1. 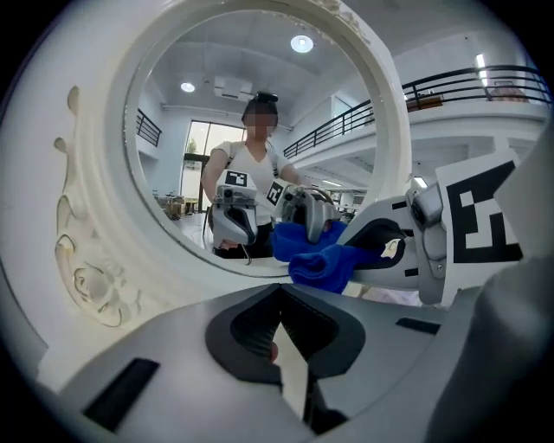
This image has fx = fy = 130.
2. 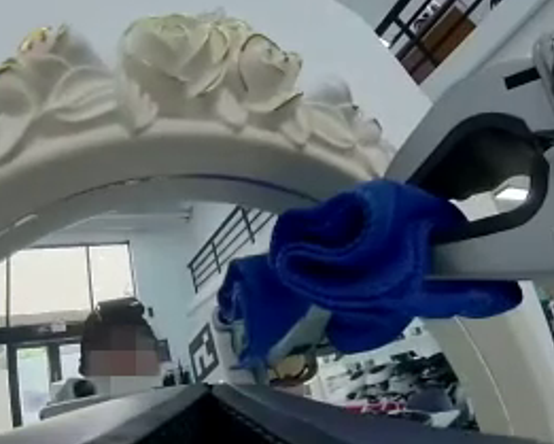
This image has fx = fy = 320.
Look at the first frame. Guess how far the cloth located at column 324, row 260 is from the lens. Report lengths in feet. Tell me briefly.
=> Maybe 0.4 feet.
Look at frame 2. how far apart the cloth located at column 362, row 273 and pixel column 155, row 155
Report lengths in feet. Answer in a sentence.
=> My estimate is 0.3 feet.
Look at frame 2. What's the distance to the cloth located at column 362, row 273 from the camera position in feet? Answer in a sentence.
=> I'd say 0.4 feet.
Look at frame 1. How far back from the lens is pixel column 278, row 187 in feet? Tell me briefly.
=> About 1.0 feet from the camera.
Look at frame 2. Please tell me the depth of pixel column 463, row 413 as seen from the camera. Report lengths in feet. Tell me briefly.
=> Roughly 5.8 feet from the viewpoint.
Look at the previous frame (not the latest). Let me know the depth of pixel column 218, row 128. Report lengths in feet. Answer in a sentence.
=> I'd estimate 17.5 feet.
